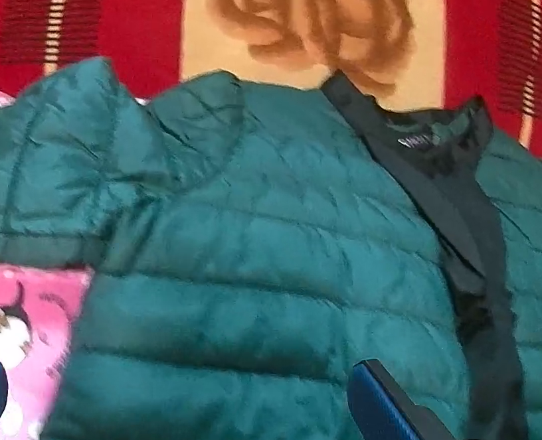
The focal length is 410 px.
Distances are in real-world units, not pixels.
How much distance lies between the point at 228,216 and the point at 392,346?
0.118 m

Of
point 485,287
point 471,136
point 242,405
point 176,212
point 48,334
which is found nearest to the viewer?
point 242,405

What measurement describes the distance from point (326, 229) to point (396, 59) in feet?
0.745

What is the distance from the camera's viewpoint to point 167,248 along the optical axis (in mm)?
209

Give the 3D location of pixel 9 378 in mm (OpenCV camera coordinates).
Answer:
(-129, 81, 164)

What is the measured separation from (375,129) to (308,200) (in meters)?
0.124

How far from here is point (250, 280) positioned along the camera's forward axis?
212 mm

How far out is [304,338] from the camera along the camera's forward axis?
195 millimetres

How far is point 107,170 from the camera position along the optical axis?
0.220 m

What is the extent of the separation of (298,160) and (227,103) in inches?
3.00

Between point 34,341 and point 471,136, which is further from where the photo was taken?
point 471,136

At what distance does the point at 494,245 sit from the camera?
0.950 feet

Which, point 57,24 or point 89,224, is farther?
point 57,24

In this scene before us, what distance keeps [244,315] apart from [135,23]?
309mm

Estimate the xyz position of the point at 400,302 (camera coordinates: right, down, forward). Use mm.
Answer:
(77, 46, 227)

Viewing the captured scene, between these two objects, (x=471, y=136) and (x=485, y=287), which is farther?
(x=471, y=136)

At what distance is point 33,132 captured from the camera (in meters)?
0.212

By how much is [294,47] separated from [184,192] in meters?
0.211

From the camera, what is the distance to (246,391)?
17.0 cm

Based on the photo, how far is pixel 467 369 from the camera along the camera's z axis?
0.207 m

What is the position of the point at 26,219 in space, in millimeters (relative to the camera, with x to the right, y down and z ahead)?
(-127, -2, 187)

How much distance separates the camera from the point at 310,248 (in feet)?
0.777

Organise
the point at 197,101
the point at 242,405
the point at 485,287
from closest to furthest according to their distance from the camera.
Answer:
the point at 242,405 → the point at 485,287 → the point at 197,101
